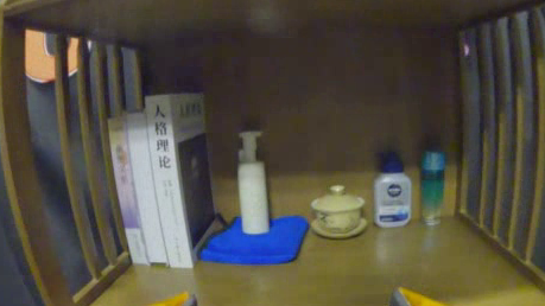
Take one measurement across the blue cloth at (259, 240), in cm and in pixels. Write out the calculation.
Actual span ≈ 13.8 cm
Endpoints: (210, 240), (303, 240)
Span in the image = 303 - 210 = 93 px
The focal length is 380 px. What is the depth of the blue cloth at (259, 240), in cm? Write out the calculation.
Depth = focal length * actual span / span in the image = 380 * 13.8 / 93 = 56.4 cm
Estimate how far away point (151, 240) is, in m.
0.494
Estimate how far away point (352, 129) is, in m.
0.625
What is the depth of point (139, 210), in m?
0.486
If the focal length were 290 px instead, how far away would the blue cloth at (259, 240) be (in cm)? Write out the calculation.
Depth = focal length * actual span / span in the image = 290 * 13.8 / 93 = 43.0 cm
